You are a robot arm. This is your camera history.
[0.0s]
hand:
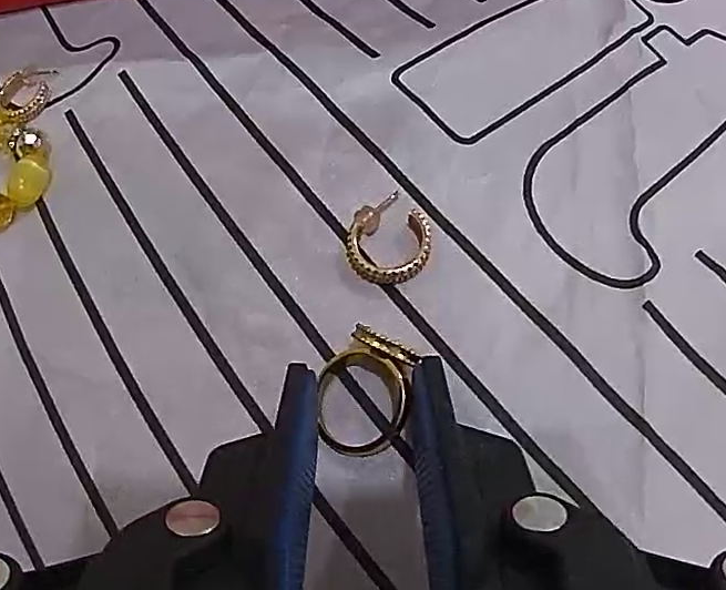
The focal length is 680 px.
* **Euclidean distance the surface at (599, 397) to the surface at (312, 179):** 7.9 cm.
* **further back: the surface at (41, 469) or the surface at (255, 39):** The surface at (255, 39).
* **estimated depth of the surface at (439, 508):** 8.3 cm.
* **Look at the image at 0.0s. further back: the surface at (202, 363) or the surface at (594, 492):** The surface at (202, 363).
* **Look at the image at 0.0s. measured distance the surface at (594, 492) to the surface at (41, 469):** 10.9 cm.
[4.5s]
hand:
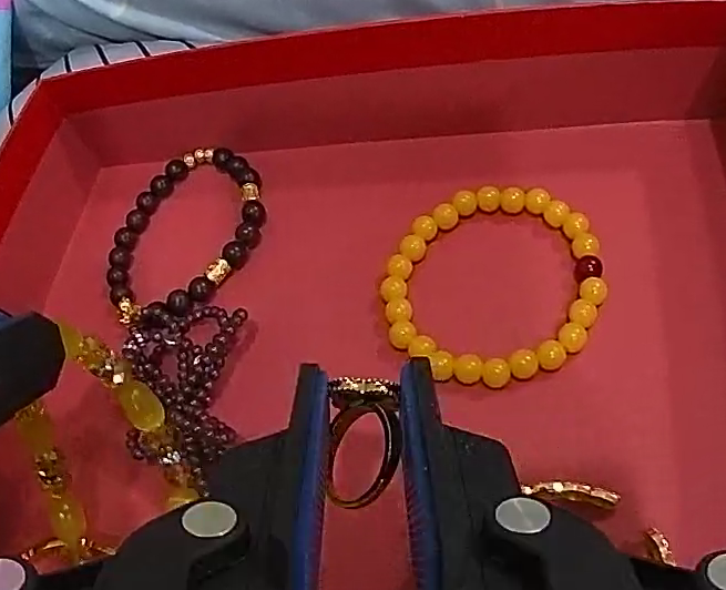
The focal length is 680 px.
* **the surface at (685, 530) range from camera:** 14.1 cm.
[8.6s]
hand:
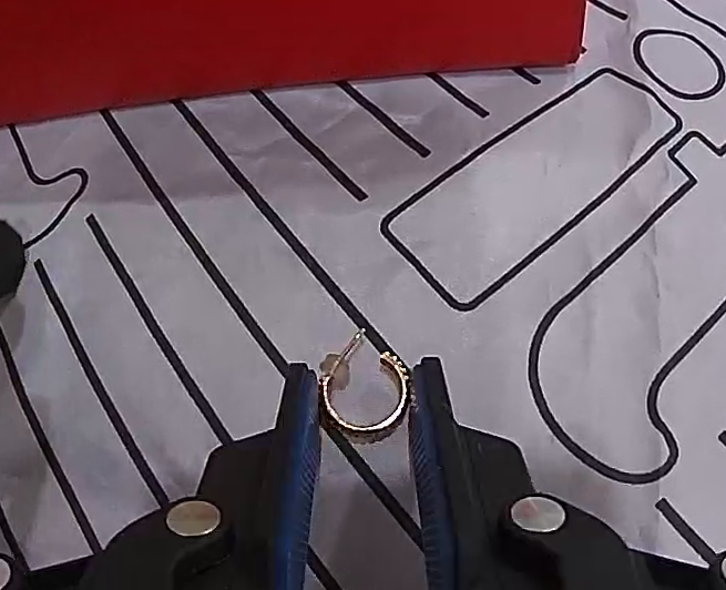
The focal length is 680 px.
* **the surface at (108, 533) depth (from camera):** 13.1 cm.
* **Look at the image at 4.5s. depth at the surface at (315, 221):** 21.7 cm.
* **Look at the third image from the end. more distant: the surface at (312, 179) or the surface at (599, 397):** The surface at (312, 179).
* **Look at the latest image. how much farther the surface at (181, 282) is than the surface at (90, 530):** 2.3 cm.
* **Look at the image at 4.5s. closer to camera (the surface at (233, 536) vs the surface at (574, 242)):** The surface at (233, 536).
